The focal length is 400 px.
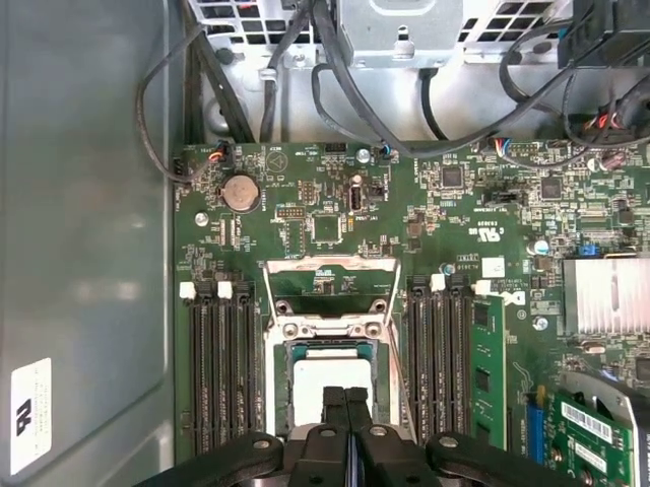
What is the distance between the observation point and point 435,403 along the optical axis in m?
0.227

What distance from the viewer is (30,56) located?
0.123 meters

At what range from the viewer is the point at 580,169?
0.235 m

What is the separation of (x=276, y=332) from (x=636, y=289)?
0.202m

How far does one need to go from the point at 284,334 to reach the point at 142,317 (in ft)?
0.243

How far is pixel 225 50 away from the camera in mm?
246

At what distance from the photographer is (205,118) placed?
251 mm

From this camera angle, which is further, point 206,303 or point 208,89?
point 208,89

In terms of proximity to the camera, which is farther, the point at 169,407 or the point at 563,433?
the point at 169,407

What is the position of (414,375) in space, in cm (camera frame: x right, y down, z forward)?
(5.2, 7.3, 22.8)

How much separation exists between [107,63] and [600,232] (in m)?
0.270

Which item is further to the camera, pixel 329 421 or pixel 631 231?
pixel 631 231

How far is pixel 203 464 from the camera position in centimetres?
9.4

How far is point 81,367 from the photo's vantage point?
14.8 centimetres

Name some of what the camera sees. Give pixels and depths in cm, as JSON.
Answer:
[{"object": "cover", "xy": [297, 264], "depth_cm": 22.9}]

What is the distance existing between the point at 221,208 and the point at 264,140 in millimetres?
50

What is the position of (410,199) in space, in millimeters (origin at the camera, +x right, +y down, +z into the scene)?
(51, -28, 234)

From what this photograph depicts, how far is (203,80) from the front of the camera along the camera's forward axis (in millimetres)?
252
